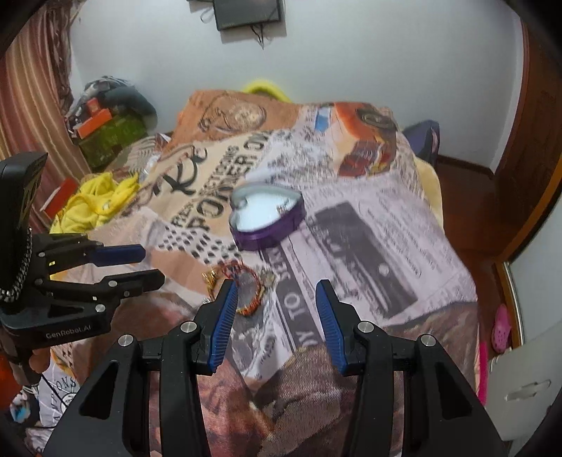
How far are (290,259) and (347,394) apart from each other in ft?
0.497

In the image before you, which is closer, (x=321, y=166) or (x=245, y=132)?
(x=321, y=166)

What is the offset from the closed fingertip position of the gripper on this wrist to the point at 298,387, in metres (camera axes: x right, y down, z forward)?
(0.018, 0.085, 0.009)

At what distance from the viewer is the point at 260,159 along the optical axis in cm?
37.9

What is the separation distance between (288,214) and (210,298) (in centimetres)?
12.9

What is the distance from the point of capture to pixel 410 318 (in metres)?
0.166

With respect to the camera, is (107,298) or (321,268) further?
(321,268)

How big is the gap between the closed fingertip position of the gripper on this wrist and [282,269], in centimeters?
10.1

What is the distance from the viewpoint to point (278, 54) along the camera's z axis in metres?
0.999

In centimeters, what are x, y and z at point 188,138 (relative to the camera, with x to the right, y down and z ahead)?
(-25.4, -28.1, 56.9)

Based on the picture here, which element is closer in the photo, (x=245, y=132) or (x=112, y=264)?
(x=112, y=264)

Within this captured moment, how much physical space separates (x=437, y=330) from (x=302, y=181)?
29.2cm

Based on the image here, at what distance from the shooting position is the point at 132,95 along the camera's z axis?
3.609ft

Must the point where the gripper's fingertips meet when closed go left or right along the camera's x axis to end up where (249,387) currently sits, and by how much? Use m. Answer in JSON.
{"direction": "left", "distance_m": 0.021}

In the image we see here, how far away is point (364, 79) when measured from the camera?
40.35 inches

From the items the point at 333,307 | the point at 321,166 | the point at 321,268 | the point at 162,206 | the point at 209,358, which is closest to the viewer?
the point at 209,358

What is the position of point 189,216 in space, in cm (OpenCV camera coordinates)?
(-12.6, -2.4, 30.5)

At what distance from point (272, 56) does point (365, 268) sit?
1.381m

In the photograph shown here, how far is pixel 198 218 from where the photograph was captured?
30.6cm

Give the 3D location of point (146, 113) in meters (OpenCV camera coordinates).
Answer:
(-1.011, -0.947, 1.312)

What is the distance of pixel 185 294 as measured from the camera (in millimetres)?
219

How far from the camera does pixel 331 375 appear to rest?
14.1 cm

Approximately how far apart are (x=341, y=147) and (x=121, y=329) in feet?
1.765

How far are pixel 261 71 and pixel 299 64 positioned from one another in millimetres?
250

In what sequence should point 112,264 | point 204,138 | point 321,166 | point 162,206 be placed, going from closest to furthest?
1. point 112,264
2. point 162,206
3. point 321,166
4. point 204,138

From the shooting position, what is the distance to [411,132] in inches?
42.65

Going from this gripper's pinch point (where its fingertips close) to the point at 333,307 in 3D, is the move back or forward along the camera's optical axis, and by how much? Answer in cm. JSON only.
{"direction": "back", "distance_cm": 4.0}
